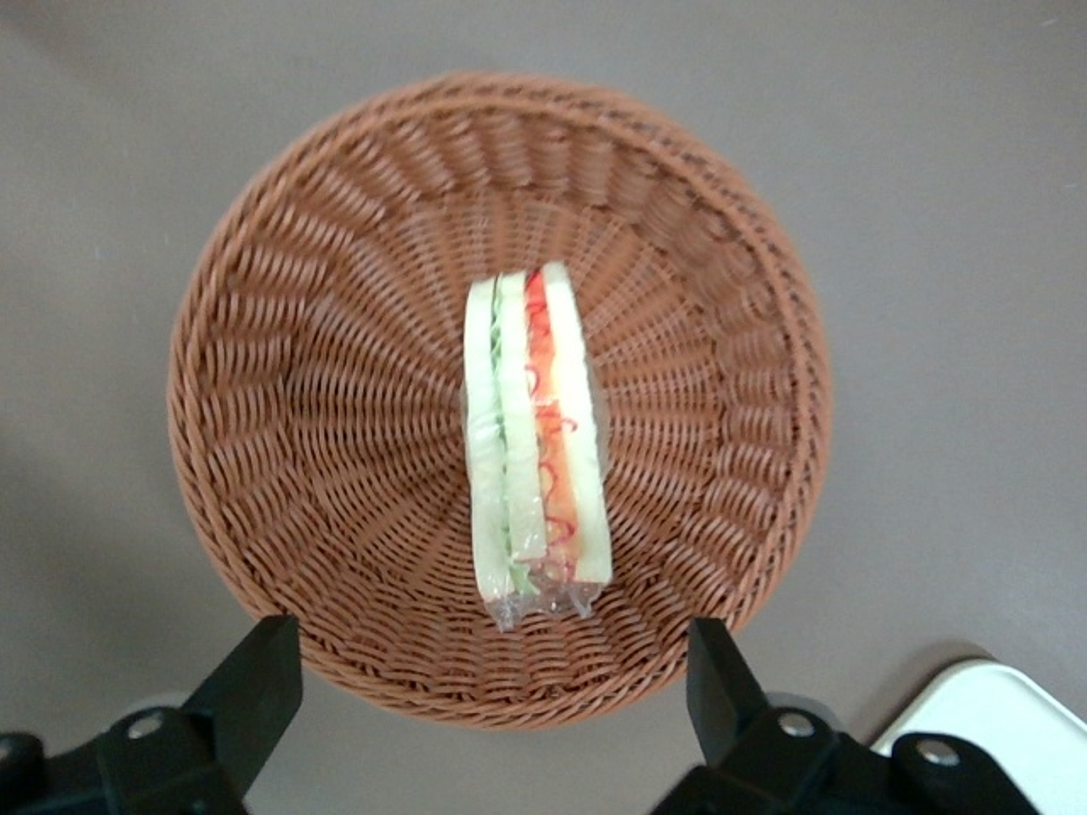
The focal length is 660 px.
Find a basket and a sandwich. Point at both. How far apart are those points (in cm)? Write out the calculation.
Basket: pixel (308, 289), depth: about 31.7 cm
Sandwich: pixel (535, 433), depth: about 24.8 cm
Offset in the image plane: about 13.0 cm
Depth offset = 31.7 - 24.8 = 6.9 cm
Total distance = sqrt(offset in the image plane^2 + depth offset^2) = sqrt(13.0^2 + 6.9^2) = 14.7 cm
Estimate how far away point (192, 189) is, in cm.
32.6
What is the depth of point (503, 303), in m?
0.282
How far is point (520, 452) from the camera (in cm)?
24.4
